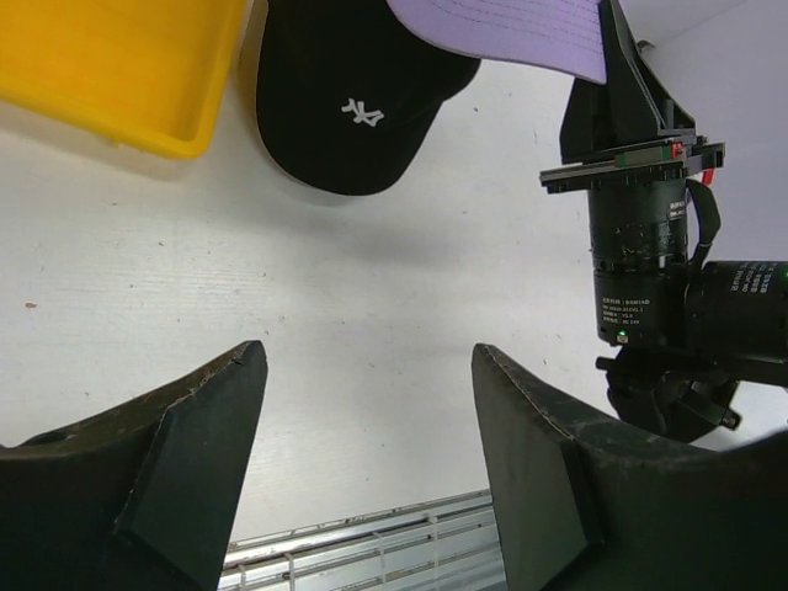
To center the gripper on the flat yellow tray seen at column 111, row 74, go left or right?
left
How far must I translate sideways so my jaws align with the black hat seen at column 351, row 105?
left: 2.3 cm
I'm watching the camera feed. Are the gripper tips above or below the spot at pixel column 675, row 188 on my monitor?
below
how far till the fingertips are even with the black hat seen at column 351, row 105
~27.5 cm
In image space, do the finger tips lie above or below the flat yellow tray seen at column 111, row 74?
below
